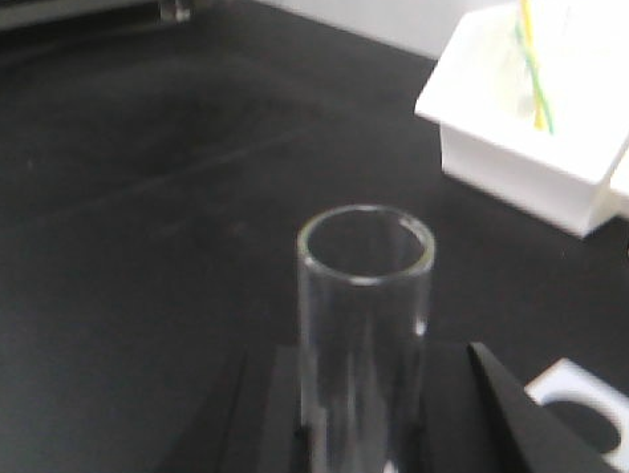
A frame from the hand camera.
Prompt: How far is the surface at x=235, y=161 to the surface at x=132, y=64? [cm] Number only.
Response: 31.9

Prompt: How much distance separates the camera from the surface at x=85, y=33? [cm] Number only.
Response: 86.9

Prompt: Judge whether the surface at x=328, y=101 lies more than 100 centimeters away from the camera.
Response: No.

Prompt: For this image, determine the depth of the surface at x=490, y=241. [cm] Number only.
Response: 47.4

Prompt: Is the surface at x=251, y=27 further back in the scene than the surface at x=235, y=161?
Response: Yes.

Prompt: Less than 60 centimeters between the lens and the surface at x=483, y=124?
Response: Yes.

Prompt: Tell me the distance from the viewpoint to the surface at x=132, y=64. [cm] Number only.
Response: 83.5

